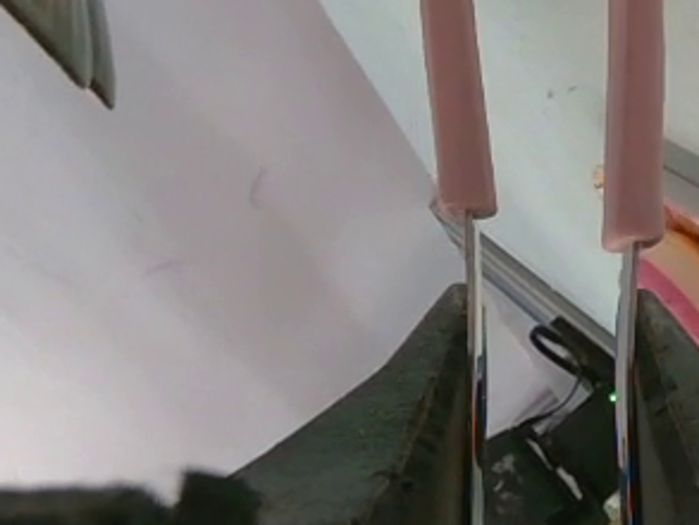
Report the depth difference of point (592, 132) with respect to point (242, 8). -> -39.0 cm
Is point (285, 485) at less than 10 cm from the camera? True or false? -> True
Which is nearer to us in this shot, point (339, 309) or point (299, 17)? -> Point (299, 17)
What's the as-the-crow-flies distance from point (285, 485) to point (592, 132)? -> 37.6 cm
